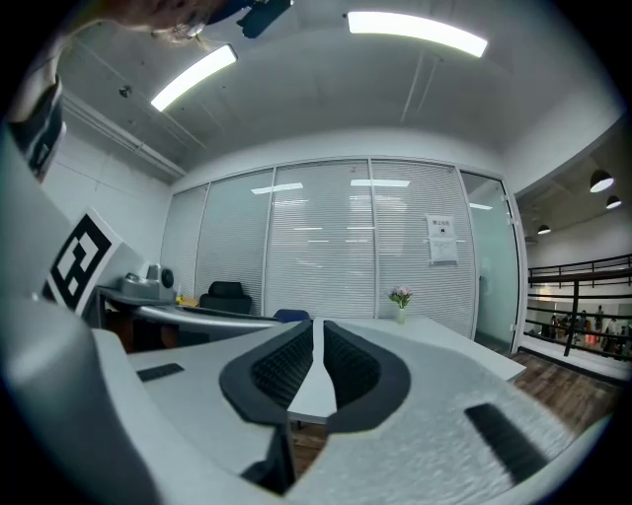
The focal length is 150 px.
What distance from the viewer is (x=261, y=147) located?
1.765 meters

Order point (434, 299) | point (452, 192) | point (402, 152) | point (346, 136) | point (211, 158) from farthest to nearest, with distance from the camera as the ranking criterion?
point (211, 158), point (346, 136), point (402, 152), point (452, 192), point (434, 299)

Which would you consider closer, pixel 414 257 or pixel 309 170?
pixel 414 257

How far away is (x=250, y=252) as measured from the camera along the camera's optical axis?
60.15 inches

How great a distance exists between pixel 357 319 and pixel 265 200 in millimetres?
1568

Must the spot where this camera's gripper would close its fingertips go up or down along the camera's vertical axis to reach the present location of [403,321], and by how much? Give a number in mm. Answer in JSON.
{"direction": "down", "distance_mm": 524}

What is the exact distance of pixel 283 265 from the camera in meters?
1.452

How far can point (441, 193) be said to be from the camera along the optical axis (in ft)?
4.267

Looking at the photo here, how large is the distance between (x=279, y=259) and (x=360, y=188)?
1.107m

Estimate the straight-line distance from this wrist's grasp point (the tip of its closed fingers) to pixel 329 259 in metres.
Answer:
1.288

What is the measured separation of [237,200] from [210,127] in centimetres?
188.9

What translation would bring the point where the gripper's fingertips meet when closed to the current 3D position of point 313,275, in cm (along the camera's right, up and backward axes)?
(-4.3, -20.2, -128.2)

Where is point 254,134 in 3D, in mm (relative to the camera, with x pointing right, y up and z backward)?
(-987, 1748, -1847)

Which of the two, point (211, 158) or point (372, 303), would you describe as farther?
point (211, 158)

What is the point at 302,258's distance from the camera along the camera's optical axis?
1.431 meters

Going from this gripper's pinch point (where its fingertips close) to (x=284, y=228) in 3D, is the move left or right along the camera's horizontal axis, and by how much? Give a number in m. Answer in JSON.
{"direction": "left", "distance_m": 0.345}

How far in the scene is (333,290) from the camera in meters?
1.338

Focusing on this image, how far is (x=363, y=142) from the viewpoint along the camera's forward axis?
153.5 cm

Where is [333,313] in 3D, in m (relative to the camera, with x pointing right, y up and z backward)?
(0.133, -0.594, -1.303)

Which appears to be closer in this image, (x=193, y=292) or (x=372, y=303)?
(x=372, y=303)

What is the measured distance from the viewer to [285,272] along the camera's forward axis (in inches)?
56.60

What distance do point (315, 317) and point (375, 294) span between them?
1.944 ft

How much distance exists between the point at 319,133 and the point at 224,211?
1582 mm

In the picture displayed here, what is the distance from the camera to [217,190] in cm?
177.8

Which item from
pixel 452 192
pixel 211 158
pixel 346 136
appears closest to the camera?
pixel 452 192

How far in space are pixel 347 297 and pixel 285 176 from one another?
148.5 cm

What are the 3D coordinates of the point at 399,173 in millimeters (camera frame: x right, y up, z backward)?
(883, 830, -1416)
